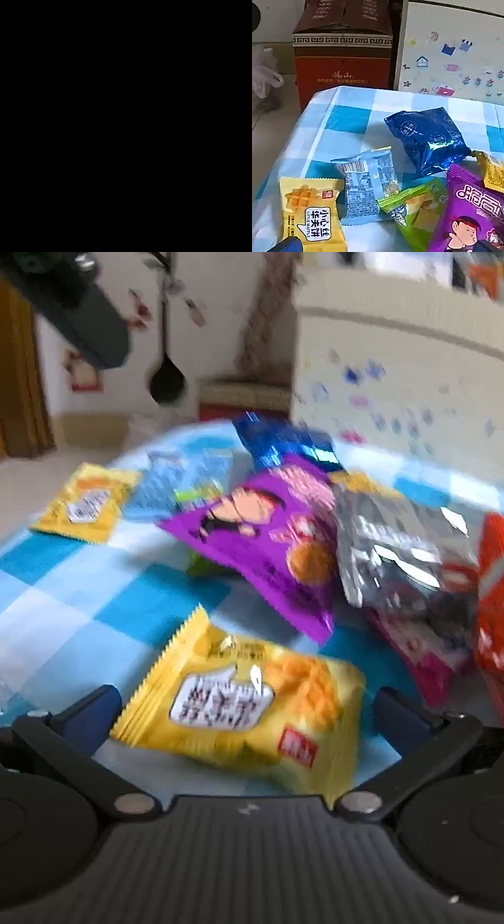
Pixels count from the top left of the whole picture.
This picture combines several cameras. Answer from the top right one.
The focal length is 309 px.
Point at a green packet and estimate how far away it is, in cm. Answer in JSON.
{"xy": [418, 214], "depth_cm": 29.2}
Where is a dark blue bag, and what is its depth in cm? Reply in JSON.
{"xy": [426, 140], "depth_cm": 32.4}
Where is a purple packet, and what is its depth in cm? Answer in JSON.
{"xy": [463, 222], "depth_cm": 25.4}
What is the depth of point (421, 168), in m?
0.325
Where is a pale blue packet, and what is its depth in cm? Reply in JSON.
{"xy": [367, 189], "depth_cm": 30.7}
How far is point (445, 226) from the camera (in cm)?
25.4
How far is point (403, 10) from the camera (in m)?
0.370
